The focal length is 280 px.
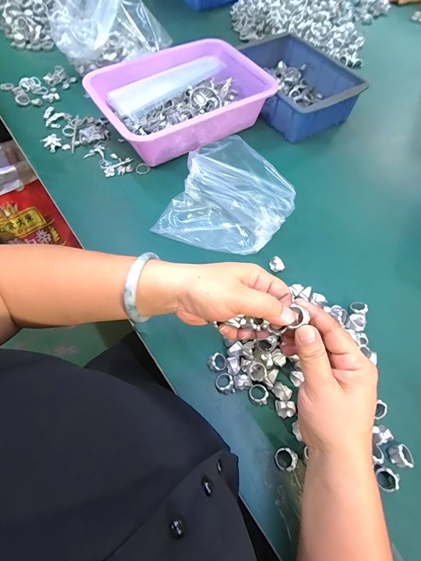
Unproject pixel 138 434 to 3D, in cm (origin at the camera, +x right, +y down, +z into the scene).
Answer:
(-5.3, 11.4, 20.5)

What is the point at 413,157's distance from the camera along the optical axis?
21.68 inches

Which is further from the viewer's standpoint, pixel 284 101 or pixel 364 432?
pixel 284 101

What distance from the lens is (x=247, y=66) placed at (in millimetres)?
519

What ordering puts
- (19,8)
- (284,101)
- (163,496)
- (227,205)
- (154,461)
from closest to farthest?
(163,496), (154,461), (227,205), (284,101), (19,8)

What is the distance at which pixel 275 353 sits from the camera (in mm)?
337

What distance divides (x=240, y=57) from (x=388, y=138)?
1.120ft

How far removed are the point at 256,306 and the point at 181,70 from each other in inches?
21.82

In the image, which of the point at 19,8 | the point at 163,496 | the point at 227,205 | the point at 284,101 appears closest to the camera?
the point at 163,496

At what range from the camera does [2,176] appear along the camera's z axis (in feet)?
2.685

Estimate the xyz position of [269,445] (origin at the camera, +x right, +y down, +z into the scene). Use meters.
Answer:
(0.065, 0.184, 0.309)

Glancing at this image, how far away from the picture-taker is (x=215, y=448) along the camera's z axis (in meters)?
0.244

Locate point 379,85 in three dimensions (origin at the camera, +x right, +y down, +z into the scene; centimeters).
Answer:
(39.7, -45.8, 65.3)

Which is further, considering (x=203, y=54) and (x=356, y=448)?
(x=203, y=54)

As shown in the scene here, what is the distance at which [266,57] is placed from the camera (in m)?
0.633

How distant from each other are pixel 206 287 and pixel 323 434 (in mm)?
143

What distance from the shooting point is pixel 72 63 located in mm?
588

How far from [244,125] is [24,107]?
1.500ft

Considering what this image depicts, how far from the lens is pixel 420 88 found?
2.109 feet

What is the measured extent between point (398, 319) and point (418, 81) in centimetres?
63.2

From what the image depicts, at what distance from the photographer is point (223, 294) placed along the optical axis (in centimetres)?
22.6

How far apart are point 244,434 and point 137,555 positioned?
0.186 metres

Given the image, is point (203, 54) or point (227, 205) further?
point (203, 54)
